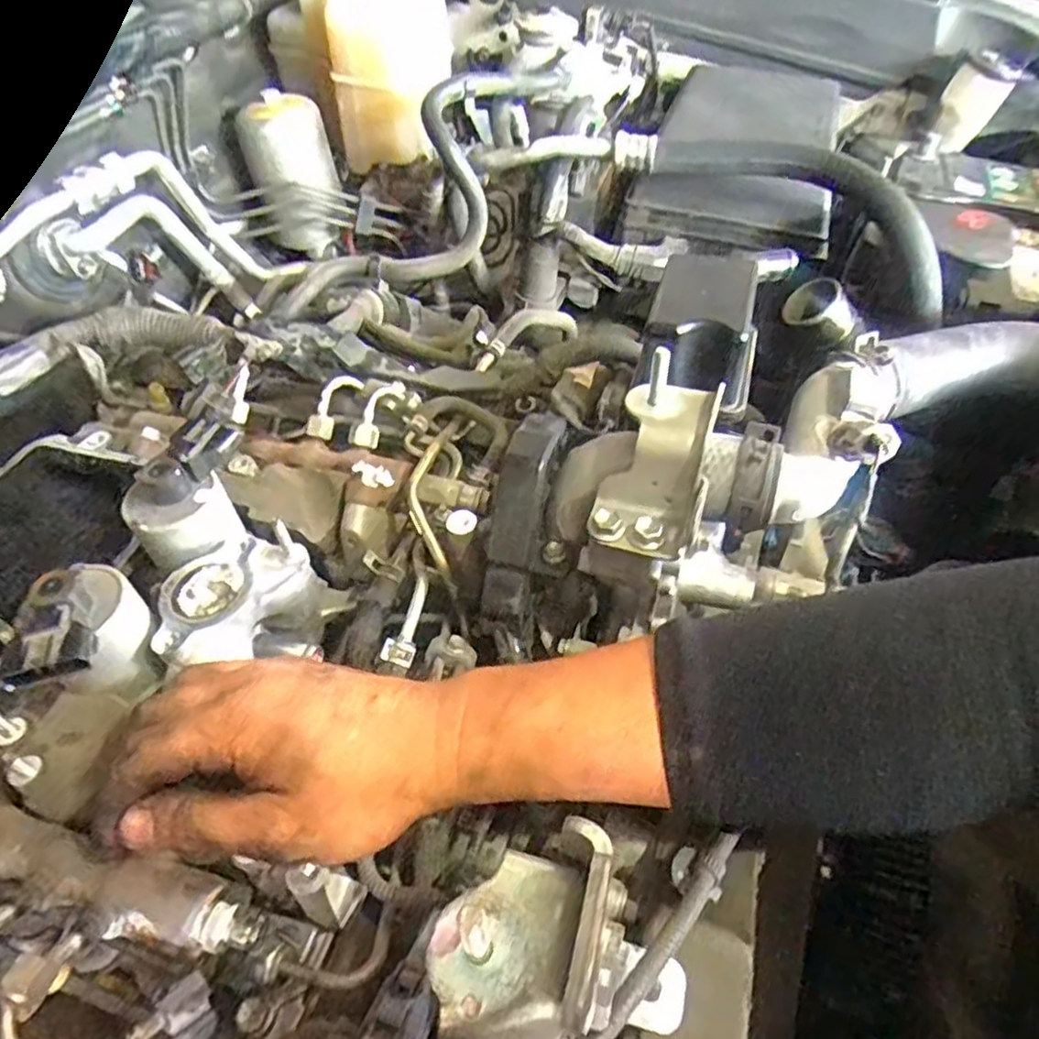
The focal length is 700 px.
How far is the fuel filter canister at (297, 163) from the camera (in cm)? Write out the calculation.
Opposite edges: (268, 89), (318, 259)
Real size ≈ 17.0 cm
Size in the image = √((318 - 268)² + (259 - 89)²) = 177 px
Depth = focal length · real size / size in the image = 700 · 17.0 / 177 = 67.2 cm
